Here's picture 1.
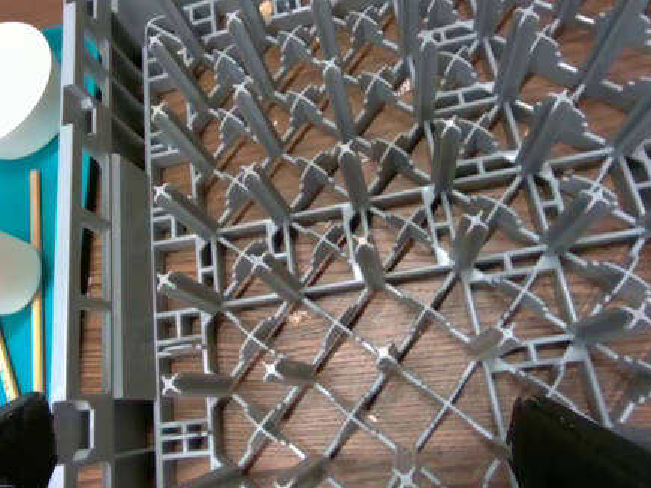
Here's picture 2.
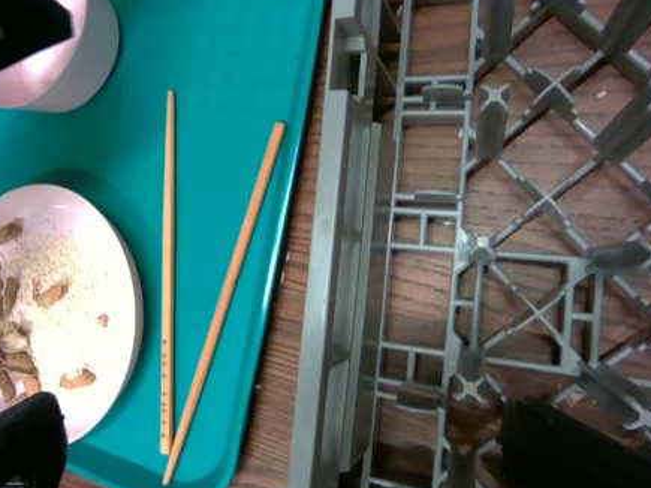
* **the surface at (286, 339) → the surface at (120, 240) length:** 13.0 centimeters.
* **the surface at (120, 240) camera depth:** 31.6 centimeters.
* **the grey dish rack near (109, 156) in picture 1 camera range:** 31.2 centimeters.
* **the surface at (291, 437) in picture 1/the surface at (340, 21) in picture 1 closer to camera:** The surface at (291, 437) in picture 1.
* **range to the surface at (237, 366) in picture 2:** 29.7 centimeters.
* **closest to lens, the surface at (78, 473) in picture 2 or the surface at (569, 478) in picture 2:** The surface at (569, 478) in picture 2.
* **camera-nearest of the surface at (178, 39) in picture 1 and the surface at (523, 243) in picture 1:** The surface at (523, 243) in picture 1.
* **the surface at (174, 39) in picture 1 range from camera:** 38.7 centimeters.
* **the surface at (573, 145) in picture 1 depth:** 32.0 centimeters.
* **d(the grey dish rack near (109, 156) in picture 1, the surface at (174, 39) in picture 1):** 13.4 centimeters.
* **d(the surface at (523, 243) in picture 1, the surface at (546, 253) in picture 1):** 1.6 centimeters.
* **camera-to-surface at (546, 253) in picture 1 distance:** 29.2 centimeters.
